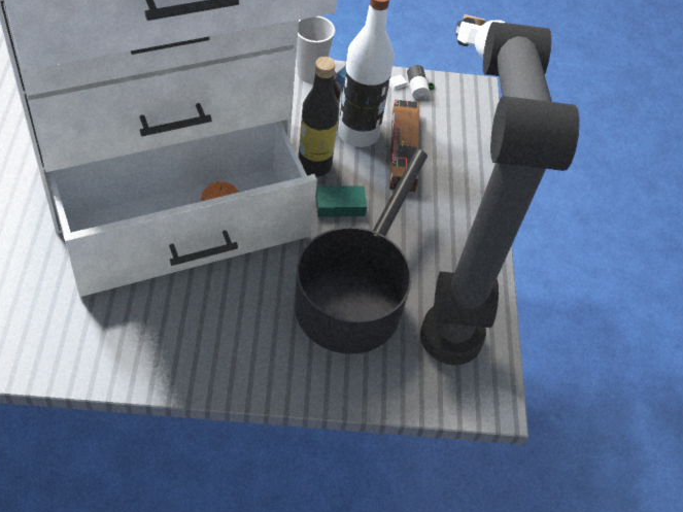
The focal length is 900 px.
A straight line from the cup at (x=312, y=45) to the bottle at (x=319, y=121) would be 0.22 m long.
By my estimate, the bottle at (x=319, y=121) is 1.44 m from the camera.
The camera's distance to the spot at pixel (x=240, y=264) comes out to 1.43 m.
